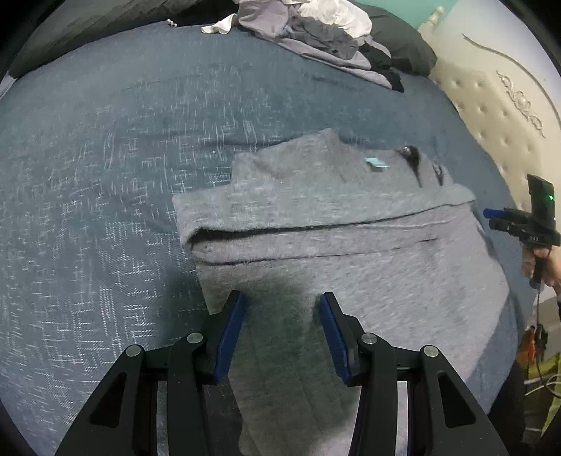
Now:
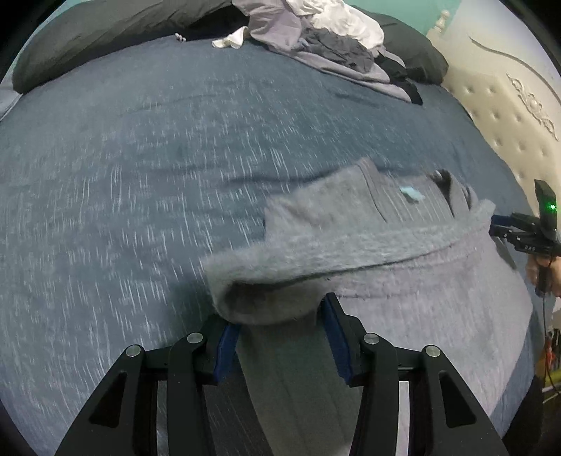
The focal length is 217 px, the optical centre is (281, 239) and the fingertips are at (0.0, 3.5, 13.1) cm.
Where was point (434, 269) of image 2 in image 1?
[394, 233]
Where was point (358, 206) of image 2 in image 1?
[318, 167]
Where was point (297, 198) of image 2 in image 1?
[261, 154]
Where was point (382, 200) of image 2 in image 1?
[343, 166]
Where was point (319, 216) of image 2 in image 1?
[280, 171]
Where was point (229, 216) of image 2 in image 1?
[201, 170]
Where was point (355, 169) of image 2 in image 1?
[318, 137]
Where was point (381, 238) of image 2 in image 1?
[336, 200]
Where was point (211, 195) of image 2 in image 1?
[188, 155]
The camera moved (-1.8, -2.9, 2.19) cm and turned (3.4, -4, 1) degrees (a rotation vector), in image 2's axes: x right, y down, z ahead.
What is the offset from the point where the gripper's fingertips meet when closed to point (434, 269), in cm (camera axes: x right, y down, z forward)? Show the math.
Same point in image 1: (394, 233)
Lens distortion: too large to triangulate
Estimated depth ≈ 16.5 cm
Right of the camera ≈ 14.4 cm
Down from the camera ≈ 2.7 cm
Offset = (right, down, depth) - fingertips = (14.4, 2.7, 16.5) - (0.0, 3.5, 13.1) = (14.4, -0.8, 3.4) cm
Would closing now pinch that exact spot? no
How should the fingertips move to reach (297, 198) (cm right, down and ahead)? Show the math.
Same point in image 1: (261, 154)
Lens distortion: too large to triangulate
Estimated depth ≈ 15.7 cm
Right of the camera = (x - centre x) · depth / focal length = (297 - 281) · 15.7 / 217 = 1.2 cm
Down from the camera = (y - centre y) · depth / focal length = (198 - 239) · 15.7 / 217 = -3.0 cm
Offset = (right, down, depth) - fingertips = (1.2, -3.0, 15.7) - (0.0, 3.5, 13.1) = (1.2, -6.5, 2.6) cm
Would closing now pinch that exact spot? no
